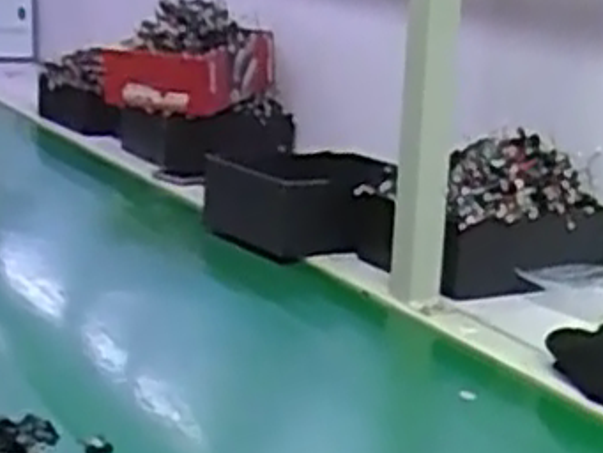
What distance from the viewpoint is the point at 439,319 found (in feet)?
3.761

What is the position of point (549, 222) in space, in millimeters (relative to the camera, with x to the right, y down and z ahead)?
(273, -5, 1245)

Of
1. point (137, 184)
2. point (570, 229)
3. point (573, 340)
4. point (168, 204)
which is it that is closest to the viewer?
point (573, 340)

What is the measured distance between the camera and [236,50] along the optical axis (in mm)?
1863

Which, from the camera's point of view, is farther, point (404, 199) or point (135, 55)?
point (135, 55)

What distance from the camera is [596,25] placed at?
4.313 feet

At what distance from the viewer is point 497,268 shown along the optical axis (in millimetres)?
1214

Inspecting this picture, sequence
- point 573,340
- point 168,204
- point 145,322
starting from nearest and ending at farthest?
point 573,340, point 145,322, point 168,204

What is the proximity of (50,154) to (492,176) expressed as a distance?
3.229 ft

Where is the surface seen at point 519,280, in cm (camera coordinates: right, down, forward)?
(23.8, 5.9, 123.5)

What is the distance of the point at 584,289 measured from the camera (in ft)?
4.168

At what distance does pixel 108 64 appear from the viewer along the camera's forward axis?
6.151 ft

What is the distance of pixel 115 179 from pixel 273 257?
1.992ft

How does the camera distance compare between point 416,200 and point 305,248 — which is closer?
point 416,200

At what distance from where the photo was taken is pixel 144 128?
1.891 m

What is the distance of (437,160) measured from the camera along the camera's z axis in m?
1.149

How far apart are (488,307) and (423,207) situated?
15.0cm

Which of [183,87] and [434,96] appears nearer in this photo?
[434,96]

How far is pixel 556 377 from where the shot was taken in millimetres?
1007

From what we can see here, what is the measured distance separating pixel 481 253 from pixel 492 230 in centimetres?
2.7

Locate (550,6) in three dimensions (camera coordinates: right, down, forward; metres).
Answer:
(0.294, -0.260, 1.337)

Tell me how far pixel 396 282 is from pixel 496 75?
0.320 metres

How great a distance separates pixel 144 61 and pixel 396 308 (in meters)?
0.772
